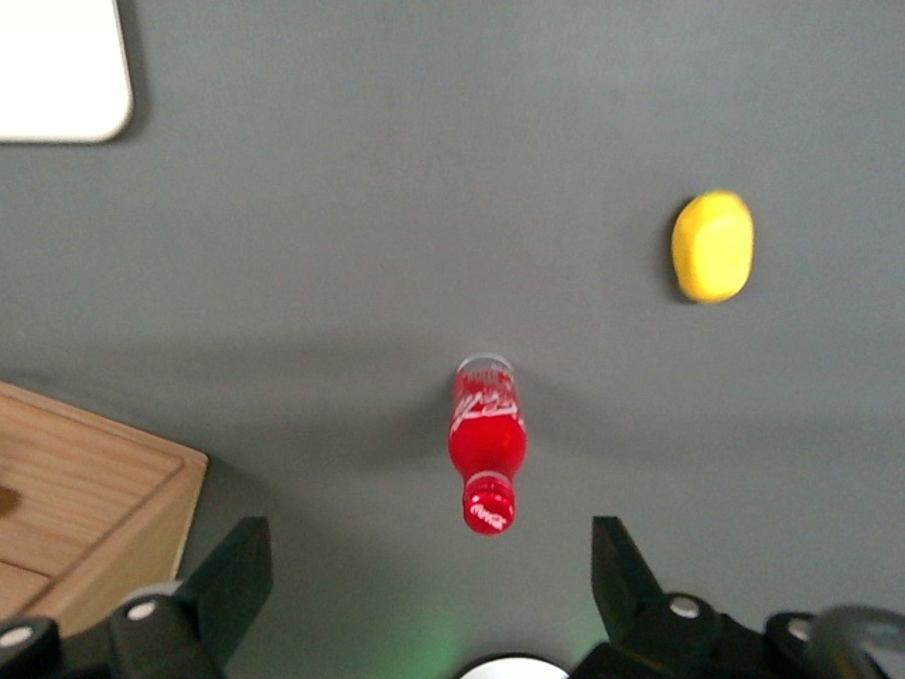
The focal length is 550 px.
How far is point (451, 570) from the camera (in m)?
0.511
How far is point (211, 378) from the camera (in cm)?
45.8
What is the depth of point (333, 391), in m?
0.461
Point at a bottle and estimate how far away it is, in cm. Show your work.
Pixel: (488, 442)
Edges: (448, 444), (526, 444)
Size in the image = 526 − 448 = 78 px
Physical size ≈ 4.9 cm
Distance = focal length × physical size ÷ size in the image = 550 × 4.9 ÷ 78 = 34.6 cm
